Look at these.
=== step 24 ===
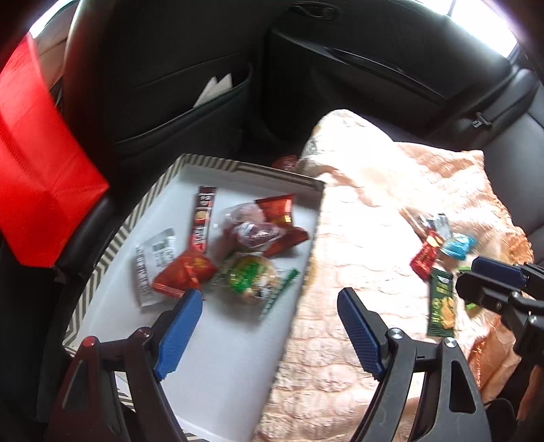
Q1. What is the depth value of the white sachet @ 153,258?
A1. 0.206 metres.

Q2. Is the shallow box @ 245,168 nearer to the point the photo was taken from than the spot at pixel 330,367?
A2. No.

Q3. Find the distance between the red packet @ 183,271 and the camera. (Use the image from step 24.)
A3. 0.174 metres.

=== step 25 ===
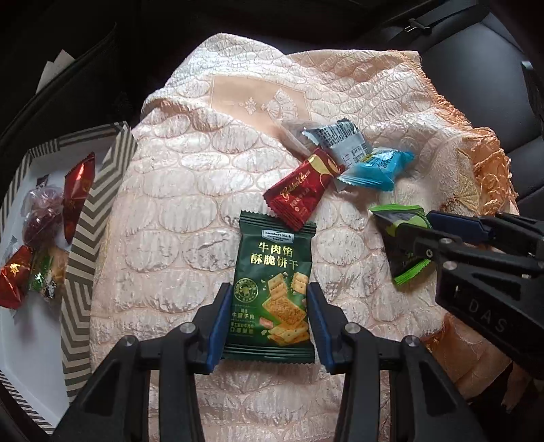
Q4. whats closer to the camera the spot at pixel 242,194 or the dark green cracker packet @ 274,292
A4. The dark green cracker packet @ 274,292.

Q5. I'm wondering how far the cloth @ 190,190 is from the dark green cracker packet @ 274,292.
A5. 0.098 metres.

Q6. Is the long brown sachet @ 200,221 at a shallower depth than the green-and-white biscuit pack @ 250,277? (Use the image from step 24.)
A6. No.

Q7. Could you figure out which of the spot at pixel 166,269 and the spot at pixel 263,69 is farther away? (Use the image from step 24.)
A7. The spot at pixel 263,69.

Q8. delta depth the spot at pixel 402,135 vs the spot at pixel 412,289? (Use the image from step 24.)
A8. 0.270 metres.

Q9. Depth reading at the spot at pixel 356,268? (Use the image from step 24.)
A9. 0.218 metres.

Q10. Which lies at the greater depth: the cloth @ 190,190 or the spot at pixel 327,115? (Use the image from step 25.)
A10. The spot at pixel 327,115.

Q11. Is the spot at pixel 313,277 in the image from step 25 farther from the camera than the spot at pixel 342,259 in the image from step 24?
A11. No.

